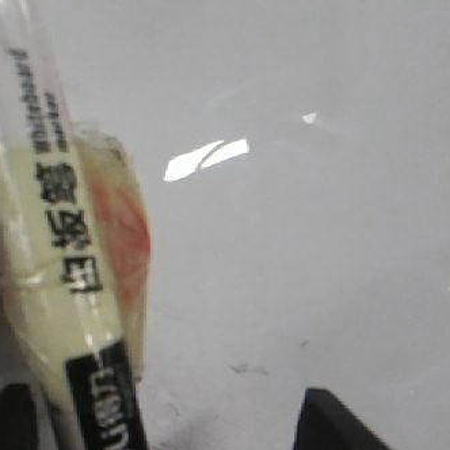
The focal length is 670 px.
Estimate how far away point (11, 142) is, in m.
0.099
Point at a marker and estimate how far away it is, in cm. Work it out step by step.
Location: (58, 294)
Edges: (7, 277), (106, 255)
Size in pixels = sqrt((106 - 7)**2 + (277 - 255)**2) = 101 px
Physical size ~ 1.6 cm
Depth = focal length * physical size / size in pixels = 670 * 1.6 / 101 = 10.6 cm
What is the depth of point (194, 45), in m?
0.143
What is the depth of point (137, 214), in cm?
12.7
